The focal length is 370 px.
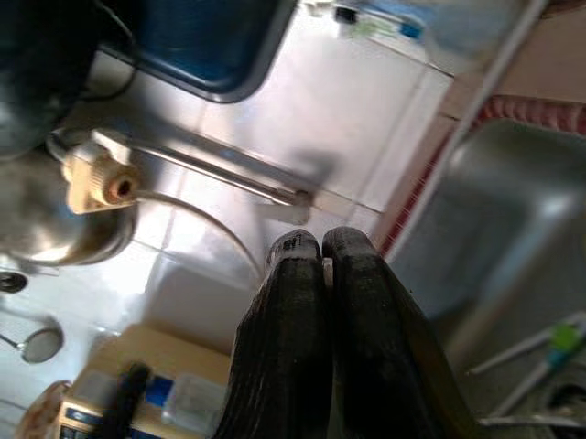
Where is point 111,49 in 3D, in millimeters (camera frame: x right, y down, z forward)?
(-215, -198, 426)

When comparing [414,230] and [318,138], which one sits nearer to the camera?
[414,230]

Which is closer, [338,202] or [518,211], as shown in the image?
[518,211]

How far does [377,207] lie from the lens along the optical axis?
0.51 metres

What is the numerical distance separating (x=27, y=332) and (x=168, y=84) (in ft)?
1.84

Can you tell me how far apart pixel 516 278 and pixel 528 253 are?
32mm

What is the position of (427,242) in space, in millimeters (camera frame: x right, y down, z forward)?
(151, 28, 418)

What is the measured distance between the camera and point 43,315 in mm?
668

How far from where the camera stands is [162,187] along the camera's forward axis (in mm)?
539

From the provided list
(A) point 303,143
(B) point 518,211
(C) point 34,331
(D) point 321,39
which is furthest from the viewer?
(C) point 34,331

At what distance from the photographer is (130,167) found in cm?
33.8

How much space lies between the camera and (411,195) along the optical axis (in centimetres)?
42.4

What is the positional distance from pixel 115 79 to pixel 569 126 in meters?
0.50

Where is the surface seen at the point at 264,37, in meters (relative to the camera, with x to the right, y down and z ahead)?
(-0.035, -0.208, 0.421)

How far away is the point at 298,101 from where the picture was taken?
0.47 m

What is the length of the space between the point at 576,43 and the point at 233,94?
34.4 centimetres

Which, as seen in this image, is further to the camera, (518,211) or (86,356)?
(86,356)

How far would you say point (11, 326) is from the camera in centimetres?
69.0

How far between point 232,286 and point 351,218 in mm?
222

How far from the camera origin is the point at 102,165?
31.3 centimetres

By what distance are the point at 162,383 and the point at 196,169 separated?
0.28 meters

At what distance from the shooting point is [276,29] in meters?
0.43

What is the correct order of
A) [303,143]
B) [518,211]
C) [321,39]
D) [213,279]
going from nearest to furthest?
1. [518,211]
2. [321,39]
3. [303,143]
4. [213,279]
